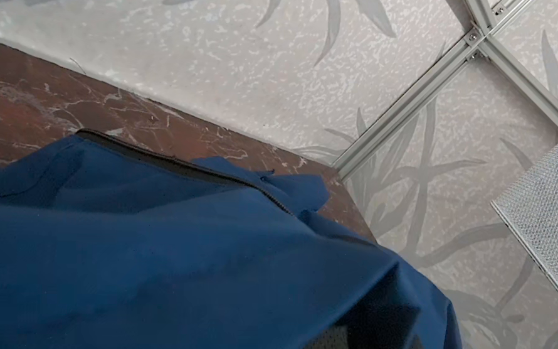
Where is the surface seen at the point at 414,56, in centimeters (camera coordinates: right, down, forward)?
(24.7, -20.1, 72.4)

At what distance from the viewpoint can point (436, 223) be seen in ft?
2.420

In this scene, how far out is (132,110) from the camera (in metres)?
0.479

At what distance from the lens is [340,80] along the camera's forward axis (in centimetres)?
68.9

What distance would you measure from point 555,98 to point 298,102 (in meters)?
0.427

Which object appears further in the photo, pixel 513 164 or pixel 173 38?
pixel 513 164

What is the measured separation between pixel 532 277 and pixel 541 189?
143 millimetres

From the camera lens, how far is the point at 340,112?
75.4 cm

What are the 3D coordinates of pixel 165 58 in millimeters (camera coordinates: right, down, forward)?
(-126, -130, 534)

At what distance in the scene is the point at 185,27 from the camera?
0.515 m

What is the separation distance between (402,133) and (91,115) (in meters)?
0.559

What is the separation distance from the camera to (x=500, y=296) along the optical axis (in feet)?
2.133

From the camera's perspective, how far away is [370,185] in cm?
83.7

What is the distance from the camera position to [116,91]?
481 mm

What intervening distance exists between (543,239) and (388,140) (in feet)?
1.127

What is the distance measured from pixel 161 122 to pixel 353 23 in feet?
0.989

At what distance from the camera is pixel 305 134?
0.756 m

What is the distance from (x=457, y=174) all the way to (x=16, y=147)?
630 mm

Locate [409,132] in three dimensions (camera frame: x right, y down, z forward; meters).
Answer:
(0.261, -0.079, 0.800)
